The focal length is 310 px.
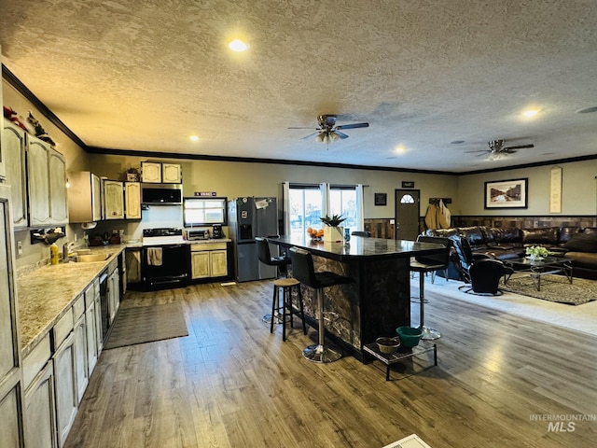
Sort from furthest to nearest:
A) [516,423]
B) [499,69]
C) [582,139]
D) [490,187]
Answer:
1. [490,187]
2. [582,139]
3. [499,69]
4. [516,423]

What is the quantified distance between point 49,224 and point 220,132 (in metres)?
2.57

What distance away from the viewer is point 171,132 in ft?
15.1

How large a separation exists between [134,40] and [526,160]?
29.0 feet

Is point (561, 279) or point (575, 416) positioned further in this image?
point (561, 279)

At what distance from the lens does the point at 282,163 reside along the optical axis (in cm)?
726

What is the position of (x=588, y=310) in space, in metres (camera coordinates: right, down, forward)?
(3.86, 1.15, 4.13)

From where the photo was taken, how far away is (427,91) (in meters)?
3.19

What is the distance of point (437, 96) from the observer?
131 inches

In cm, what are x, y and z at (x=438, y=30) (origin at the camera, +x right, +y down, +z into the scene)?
(95, -131, 210)

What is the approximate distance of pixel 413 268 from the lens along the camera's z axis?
11.0 feet

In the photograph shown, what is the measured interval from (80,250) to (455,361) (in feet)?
16.3

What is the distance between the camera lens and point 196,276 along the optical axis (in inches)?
237

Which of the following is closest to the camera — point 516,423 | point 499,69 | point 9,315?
point 9,315

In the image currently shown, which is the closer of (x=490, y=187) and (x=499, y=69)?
(x=499, y=69)

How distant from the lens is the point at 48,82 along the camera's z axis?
111 inches

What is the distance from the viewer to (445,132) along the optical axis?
4.84 metres

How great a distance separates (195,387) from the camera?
8.31 ft

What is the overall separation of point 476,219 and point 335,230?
8036 millimetres

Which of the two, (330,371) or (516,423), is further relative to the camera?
(330,371)

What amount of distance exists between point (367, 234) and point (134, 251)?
13.5ft

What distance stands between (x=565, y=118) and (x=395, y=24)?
3.69 meters

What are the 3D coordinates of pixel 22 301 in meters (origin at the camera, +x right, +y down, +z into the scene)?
(-1.76, 0.49, 1.98)
